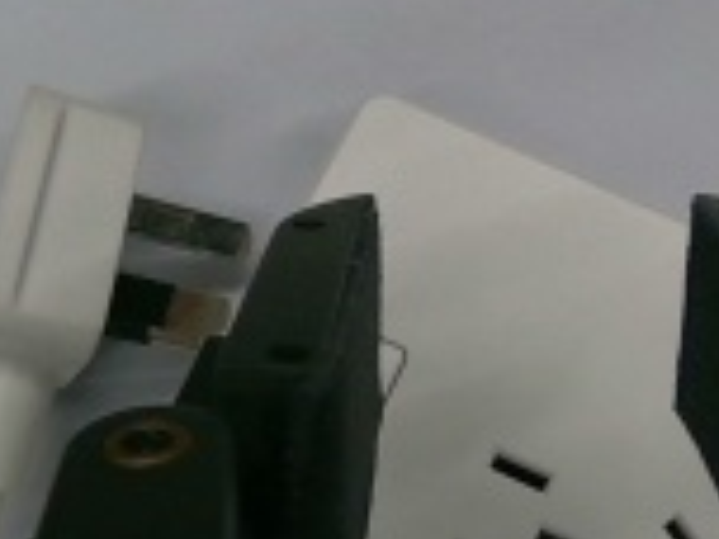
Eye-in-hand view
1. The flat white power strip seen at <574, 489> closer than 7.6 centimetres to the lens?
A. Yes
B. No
B
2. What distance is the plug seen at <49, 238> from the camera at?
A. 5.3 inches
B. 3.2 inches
A
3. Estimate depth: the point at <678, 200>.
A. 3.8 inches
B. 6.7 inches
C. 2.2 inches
B
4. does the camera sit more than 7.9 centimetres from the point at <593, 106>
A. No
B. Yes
B
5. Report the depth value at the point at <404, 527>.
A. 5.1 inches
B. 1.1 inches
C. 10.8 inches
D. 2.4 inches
A
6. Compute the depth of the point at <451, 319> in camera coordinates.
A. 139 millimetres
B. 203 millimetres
A
